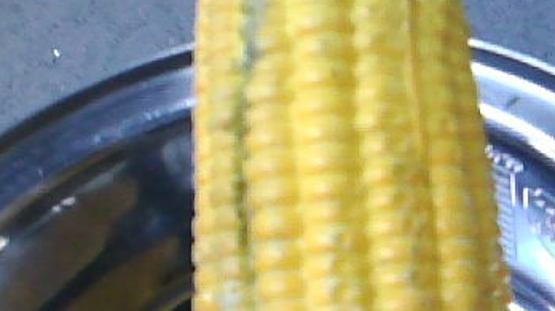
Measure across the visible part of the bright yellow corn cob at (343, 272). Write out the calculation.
Actual span: about 4.0 cm
Edges: (196, 272), (504, 272)
Apparent span = 504 - 196 = 308 px
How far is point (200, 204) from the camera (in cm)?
10.2
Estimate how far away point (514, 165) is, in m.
0.205
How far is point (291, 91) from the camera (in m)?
0.097
